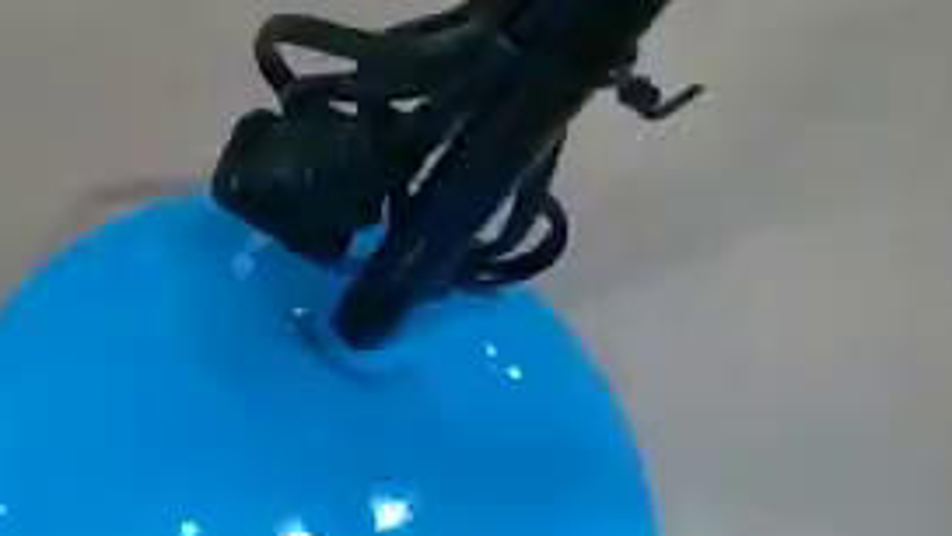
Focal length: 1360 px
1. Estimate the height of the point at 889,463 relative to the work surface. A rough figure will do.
Its height is 0 centimetres.
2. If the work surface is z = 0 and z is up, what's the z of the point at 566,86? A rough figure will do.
Its height is 11 centimetres.
